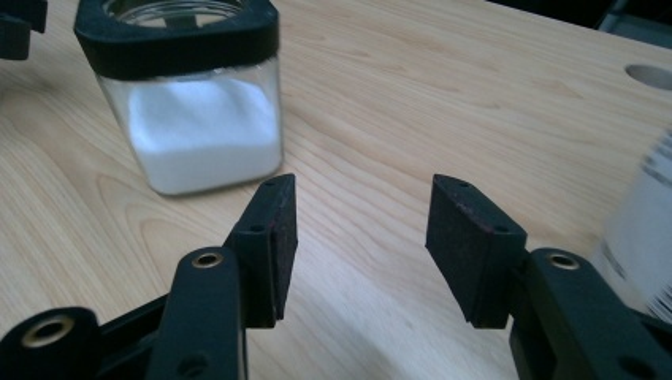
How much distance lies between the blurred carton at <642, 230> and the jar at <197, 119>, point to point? 179 mm
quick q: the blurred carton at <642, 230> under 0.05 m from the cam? no
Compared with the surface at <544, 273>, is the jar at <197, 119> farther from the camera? yes
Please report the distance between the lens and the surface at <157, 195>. 175 mm
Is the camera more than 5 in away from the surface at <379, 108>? yes
